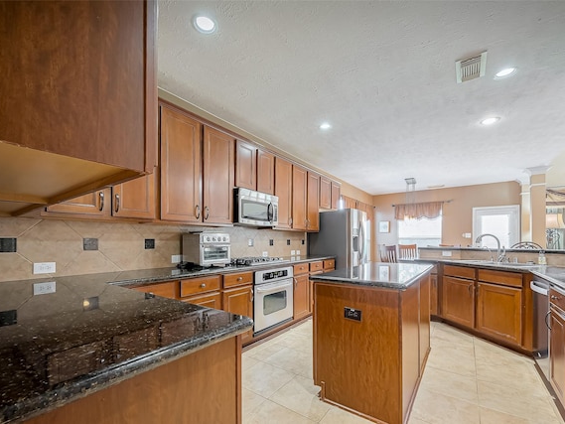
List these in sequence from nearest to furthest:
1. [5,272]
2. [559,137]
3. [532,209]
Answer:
[5,272], [559,137], [532,209]

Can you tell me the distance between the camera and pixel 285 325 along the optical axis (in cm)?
342

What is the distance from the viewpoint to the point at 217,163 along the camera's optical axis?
9.60ft

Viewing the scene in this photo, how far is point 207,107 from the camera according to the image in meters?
2.85

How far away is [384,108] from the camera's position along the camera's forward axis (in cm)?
283

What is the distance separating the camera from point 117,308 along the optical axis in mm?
1001

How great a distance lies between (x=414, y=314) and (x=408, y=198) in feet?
20.8

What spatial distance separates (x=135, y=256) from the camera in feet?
8.16

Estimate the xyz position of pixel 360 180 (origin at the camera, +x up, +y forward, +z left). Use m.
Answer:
(0.74, 6.39, -1.81)

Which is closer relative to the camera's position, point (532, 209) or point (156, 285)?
point (156, 285)

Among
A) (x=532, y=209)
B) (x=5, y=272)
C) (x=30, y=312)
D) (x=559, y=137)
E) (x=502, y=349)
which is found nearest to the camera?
(x=30, y=312)

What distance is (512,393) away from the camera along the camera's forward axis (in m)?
2.12

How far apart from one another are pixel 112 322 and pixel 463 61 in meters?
2.65

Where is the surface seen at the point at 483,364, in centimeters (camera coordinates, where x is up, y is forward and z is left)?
(-142, 258, -186)

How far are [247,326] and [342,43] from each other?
6.17 feet

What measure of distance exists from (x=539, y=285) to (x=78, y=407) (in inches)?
132

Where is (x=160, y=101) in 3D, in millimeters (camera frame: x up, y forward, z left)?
(949, 2349, 1053)

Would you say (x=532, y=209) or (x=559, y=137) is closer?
(x=559, y=137)

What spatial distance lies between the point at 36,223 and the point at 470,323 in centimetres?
436

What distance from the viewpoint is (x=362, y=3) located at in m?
1.55

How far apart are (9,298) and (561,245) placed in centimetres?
935

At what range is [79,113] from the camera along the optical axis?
0.49 metres

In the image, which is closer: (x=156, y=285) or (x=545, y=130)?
(x=156, y=285)
